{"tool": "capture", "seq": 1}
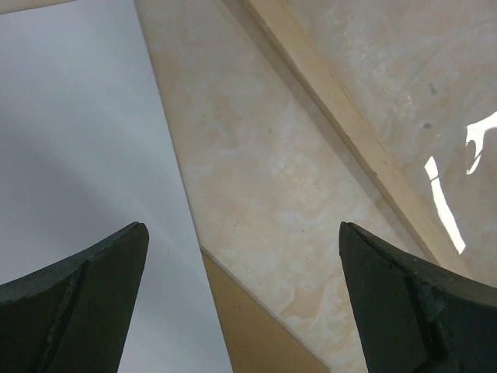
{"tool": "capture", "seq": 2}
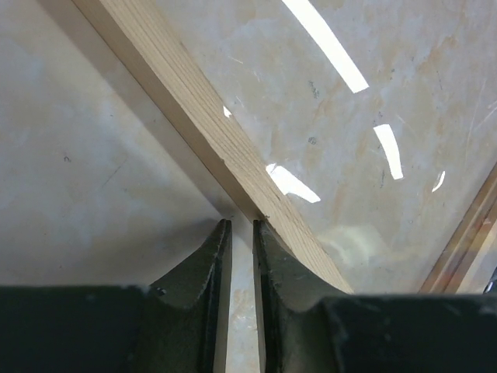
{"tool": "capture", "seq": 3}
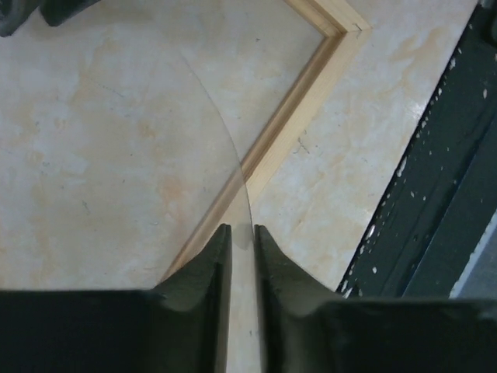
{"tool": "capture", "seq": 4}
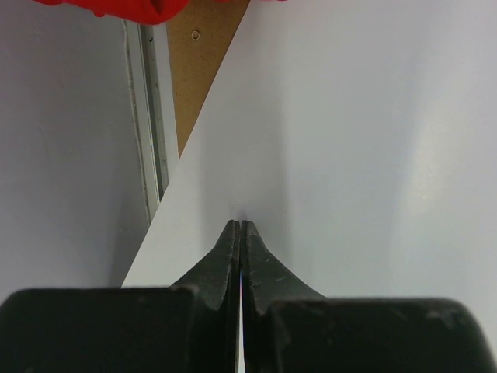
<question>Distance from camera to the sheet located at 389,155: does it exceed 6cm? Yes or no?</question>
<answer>yes</answer>
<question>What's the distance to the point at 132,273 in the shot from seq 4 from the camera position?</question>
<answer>I'd estimate 18.3cm.</answer>
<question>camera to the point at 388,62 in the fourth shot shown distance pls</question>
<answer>Somewhere near 11.1cm.</answer>
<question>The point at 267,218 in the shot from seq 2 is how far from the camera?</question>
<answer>It's 14.2cm away.</answer>
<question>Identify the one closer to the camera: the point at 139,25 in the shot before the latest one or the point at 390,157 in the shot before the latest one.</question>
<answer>That would be the point at 139,25 in the shot before the latest one.</answer>
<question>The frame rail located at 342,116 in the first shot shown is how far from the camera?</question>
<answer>I'd estimate 21.7cm.</answer>
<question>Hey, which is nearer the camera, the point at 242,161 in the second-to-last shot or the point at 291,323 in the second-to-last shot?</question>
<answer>the point at 291,323 in the second-to-last shot</answer>
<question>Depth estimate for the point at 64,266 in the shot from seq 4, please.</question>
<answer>About 17.4cm.</answer>
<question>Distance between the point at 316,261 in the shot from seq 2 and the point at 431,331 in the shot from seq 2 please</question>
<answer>About 13.5cm apart.</answer>
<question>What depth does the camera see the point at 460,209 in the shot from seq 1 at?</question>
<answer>Approximately 26.7cm.</answer>
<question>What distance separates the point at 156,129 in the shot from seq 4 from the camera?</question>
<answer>21.7cm.</answer>
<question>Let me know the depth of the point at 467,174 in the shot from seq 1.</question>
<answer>It's roughly 25.9cm from the lens.</answer>
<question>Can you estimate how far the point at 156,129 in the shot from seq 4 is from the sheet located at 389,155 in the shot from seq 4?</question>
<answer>That's roughly 15.0cm.</answer>
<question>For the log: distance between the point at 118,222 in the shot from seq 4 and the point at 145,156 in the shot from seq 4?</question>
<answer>Roughly 4.7cm.</answer>
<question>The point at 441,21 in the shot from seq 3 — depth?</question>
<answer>About 27.2cm from the camera.</answer>
